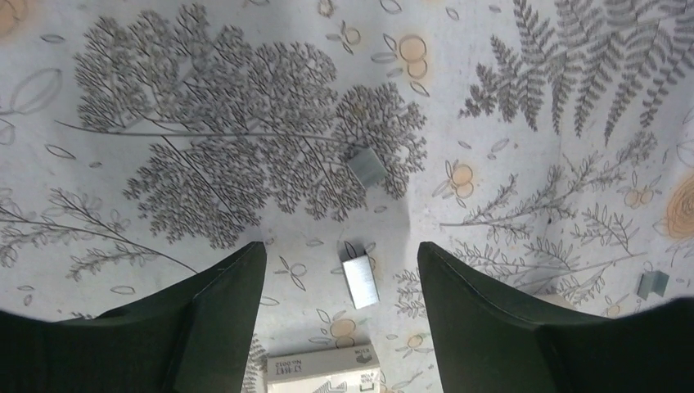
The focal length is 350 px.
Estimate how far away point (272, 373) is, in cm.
16.4
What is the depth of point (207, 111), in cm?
13.0
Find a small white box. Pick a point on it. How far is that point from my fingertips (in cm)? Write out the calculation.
Where the fingertips would meet: at (343, 244), depth: about 14.9 cm
Small white box: at (338, 370), depth: about 16.7 cm
Ahead = object depth - fingertip depth = 16.7 - 14.9 = 1.8 cm
Right of the fingertips: about -0.3 cm
Down from the fingertips: about 6.2 cm
Total distance = sqrt(ahead^2 + right^2 + down^2) = sqrt(1.8^2 + (-0.3)^2 + 6.2^2) = 6.5 cm
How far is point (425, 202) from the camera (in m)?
0.162
